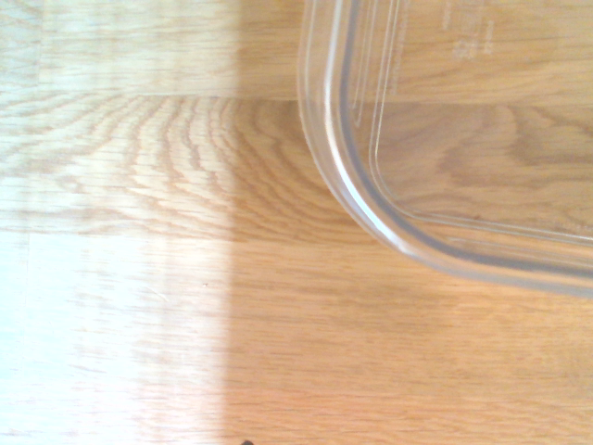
The actual distance between pixel (495,302) and pixel (394,407) is close to 5.1 centimetres.
From the viewpoint of this photo, pixel (216,96) is 20.6 centimetres away.
From pixel (172,52) to pixel (539,359) it is 17.0 centimetres.
